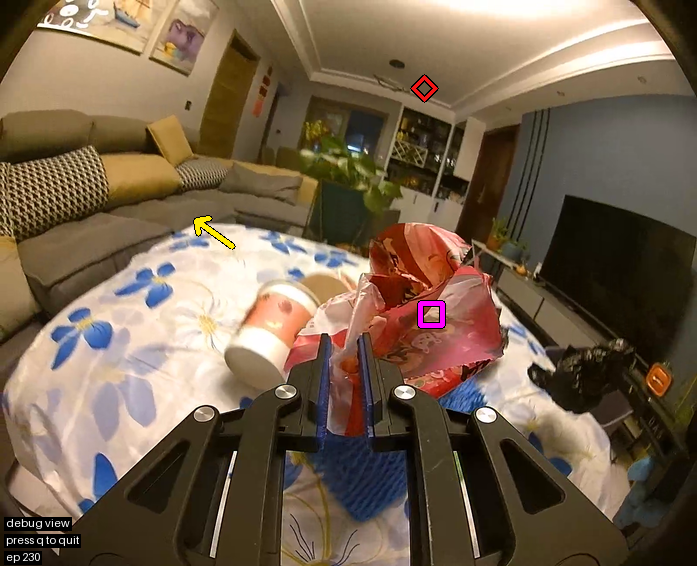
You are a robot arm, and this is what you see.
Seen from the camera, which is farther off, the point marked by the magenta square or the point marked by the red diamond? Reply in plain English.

The point marked by the red diamond is further away.

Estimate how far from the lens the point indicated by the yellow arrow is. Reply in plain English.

Roughly 109 centimeters from the viewpoint.

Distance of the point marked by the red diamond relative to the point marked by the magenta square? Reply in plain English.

Roughly 472 centimeters.

